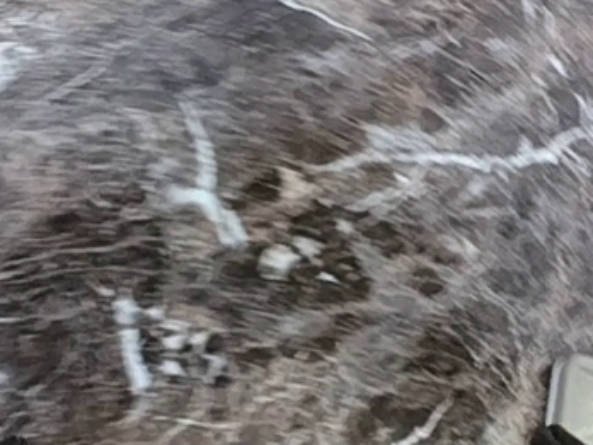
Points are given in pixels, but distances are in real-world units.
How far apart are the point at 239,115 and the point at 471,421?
0.176 metres

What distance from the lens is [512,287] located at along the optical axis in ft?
0.900

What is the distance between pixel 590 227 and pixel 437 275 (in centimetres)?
10.7

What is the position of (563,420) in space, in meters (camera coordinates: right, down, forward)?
(0.122, 0.093, 0.241)

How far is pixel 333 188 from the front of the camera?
266 millimetres

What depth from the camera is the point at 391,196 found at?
0.272 m

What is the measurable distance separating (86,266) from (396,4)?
21.9cm

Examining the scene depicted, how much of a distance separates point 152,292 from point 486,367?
15.3 centimetres

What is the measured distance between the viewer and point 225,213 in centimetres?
24.9

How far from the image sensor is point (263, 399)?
0.748 ft

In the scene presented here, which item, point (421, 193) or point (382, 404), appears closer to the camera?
point (382, 404)

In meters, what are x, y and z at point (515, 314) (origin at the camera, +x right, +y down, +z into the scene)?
(0.106, 0.046, 0.270)

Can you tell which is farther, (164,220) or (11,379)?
(164,220)

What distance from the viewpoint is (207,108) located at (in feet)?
0.859

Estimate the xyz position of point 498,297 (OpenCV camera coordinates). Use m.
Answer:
(0.097, 0.037, 0.270)

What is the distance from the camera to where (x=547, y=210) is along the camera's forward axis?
0.296m

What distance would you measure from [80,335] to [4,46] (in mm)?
141

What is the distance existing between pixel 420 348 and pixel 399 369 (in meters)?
0.013

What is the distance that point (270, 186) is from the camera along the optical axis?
0.847ft

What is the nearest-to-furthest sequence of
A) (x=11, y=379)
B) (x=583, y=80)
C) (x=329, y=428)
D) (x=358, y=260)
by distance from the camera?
(x=11, y=379), (x=329, y=428), (x=358, y=260), (x=583, y=80)

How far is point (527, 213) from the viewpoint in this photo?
0.953 ft

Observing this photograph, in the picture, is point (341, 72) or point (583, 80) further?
point (583, 80)

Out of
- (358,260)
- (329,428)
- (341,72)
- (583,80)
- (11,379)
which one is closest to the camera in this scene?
(11,379)
